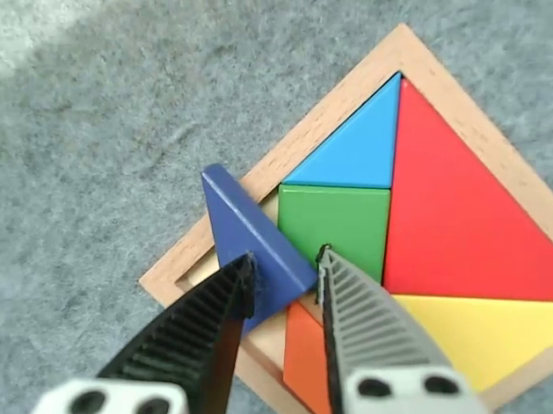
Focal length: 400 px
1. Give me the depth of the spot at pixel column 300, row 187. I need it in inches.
5.0 in
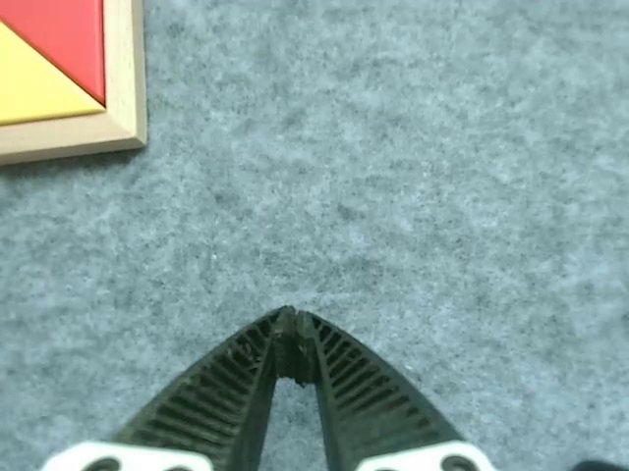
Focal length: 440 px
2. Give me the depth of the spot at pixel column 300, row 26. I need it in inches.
5.9 in
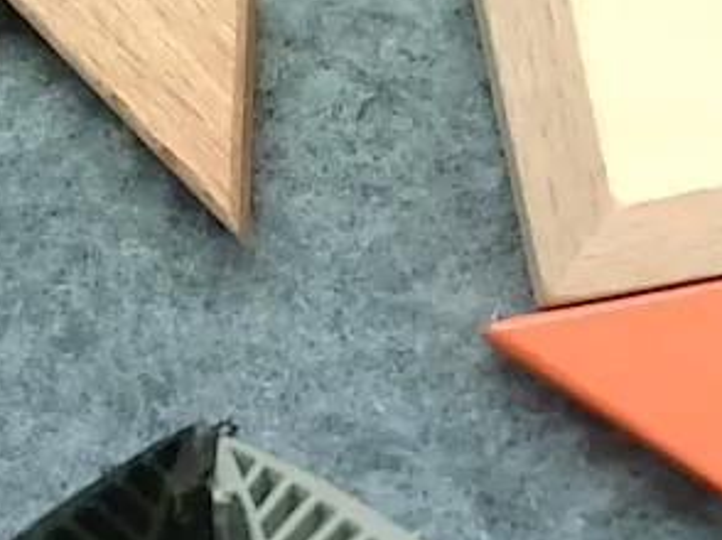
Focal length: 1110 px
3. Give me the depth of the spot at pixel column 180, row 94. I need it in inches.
5.2 in
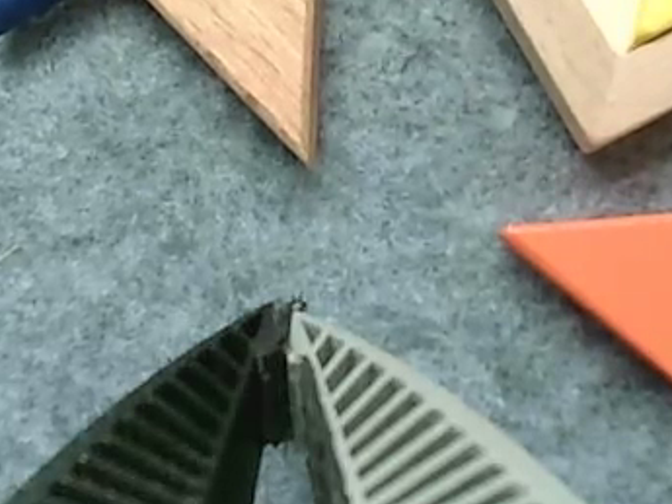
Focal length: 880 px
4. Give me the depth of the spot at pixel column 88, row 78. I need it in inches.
5.7 in
